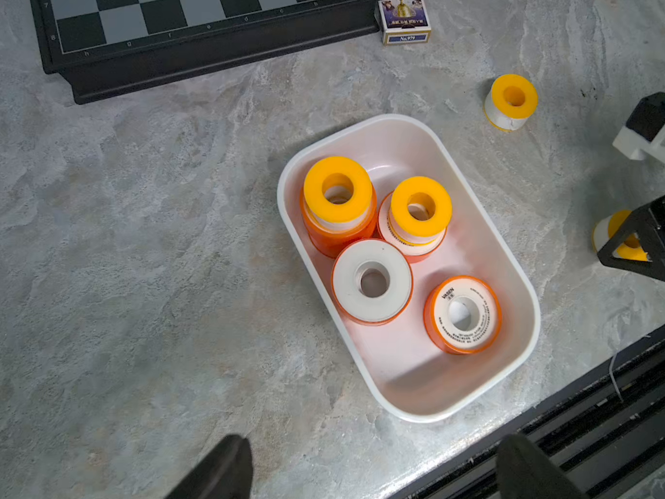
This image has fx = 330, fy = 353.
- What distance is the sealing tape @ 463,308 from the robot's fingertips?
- 0.257 m
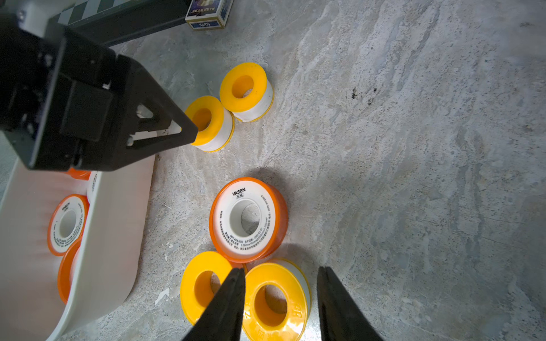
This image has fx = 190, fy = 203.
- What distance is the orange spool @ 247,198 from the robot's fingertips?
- 0.087 m
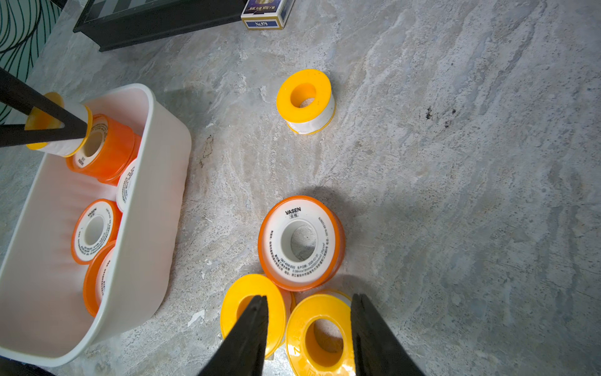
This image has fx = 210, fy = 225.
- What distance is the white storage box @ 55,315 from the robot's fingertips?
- 0.314 m
